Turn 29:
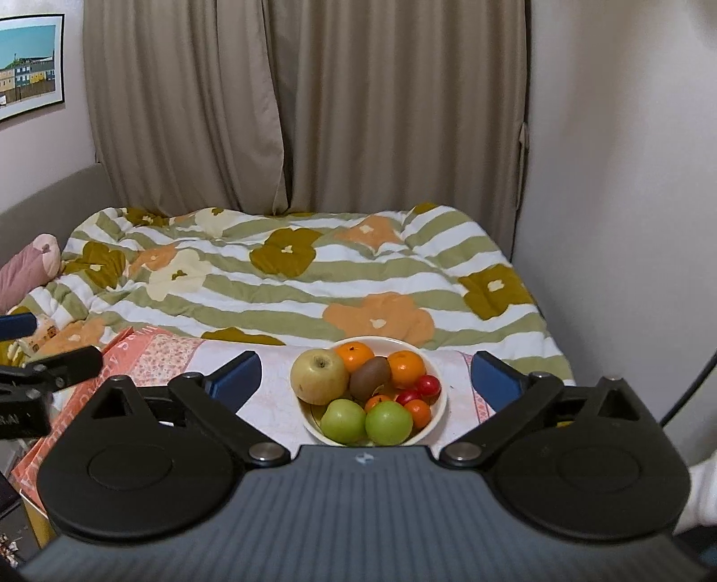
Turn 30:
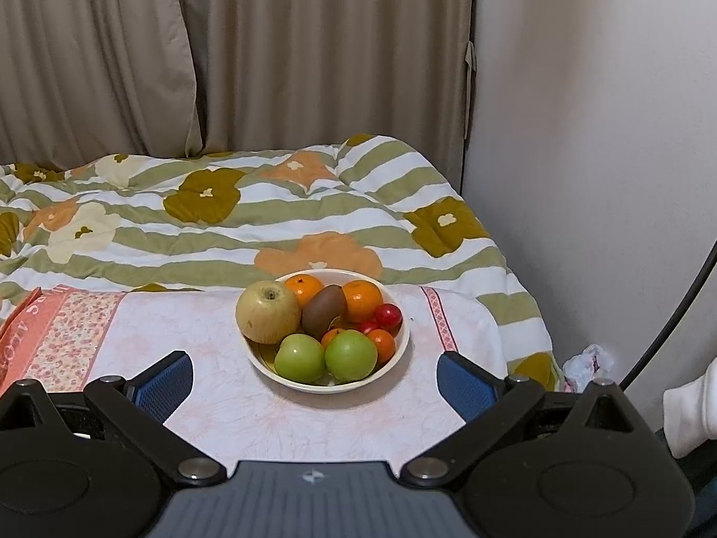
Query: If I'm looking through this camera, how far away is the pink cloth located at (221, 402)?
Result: 402 millimetres
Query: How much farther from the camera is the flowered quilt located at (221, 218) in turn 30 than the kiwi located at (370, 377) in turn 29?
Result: 645 millimetres
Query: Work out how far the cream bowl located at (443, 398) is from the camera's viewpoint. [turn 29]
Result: 399 millimetres
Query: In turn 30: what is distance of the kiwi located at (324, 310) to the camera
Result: 434 millimetres
